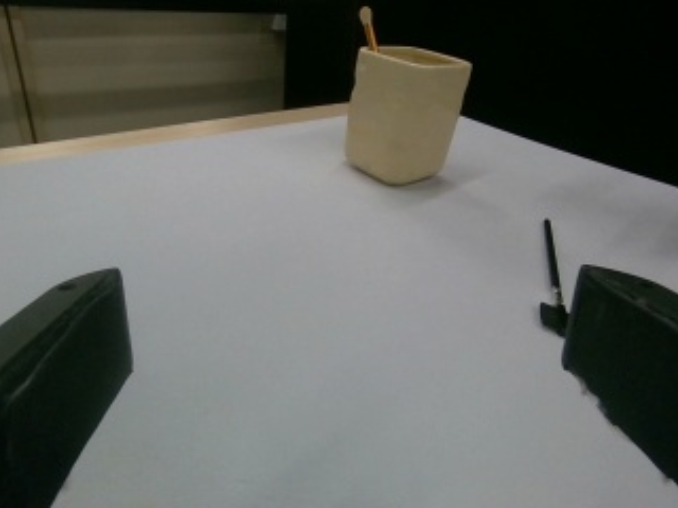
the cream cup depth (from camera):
0.39 metres
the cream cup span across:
0.10 metres
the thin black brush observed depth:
0.35 metres
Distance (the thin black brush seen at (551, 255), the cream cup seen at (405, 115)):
0.16 metres
